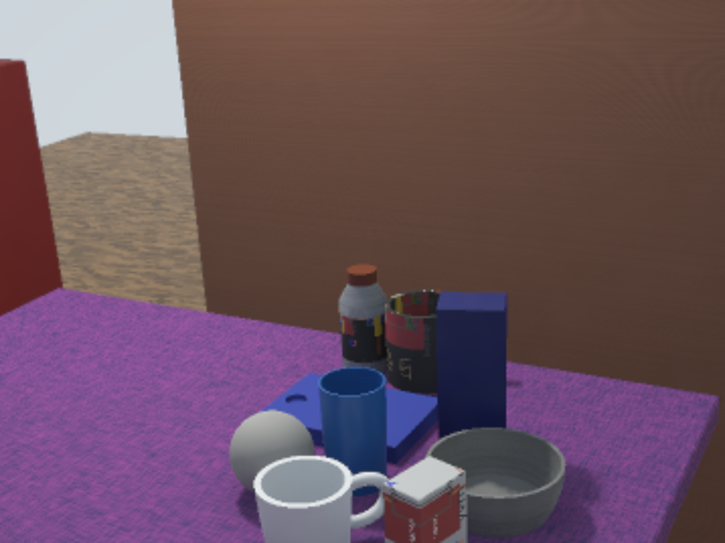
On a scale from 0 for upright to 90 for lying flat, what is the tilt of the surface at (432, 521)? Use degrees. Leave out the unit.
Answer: 0
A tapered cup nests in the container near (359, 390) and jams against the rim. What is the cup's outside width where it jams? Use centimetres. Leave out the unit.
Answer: 5.1
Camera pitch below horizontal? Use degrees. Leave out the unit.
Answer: 20
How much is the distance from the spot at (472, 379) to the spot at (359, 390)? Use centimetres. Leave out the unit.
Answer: 9.4
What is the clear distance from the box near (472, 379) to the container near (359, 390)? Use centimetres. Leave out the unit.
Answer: 5.0
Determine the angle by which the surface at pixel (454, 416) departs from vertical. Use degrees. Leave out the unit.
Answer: 0
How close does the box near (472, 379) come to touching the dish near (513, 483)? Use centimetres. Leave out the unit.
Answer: 1.6
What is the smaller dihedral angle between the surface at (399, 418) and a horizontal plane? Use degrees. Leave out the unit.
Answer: 0
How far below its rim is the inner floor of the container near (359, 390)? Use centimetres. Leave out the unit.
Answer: 9.0
